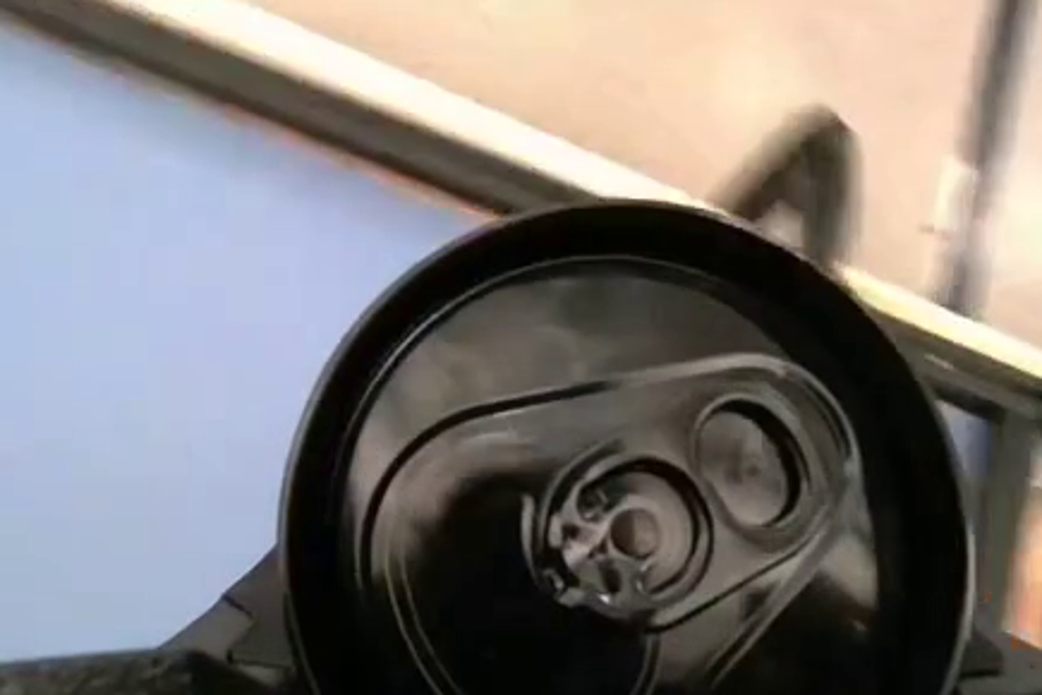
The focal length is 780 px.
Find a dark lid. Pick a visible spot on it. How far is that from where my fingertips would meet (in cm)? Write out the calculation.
Where the fingertips would meet: pixel (581, 547), depth: about 10.9 cm
Dark lid: pixel (628, 566), depth: about 7.2 cm
Forward = object depth - fingertip depth = 7.2 - 10.9 = -3.7 cm
Right of the fingertips: about 0.1 cm
Down from the fingertips: about -0.4 cm
Distance = sqrt(forward^2 + right^2 + down^2) = sqrt((-3.7)^2 + 0.1^2 + (-0.4)^2) = 3.7 cm
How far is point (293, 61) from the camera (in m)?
0.32
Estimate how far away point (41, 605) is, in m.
0.28
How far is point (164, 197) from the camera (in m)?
0.32
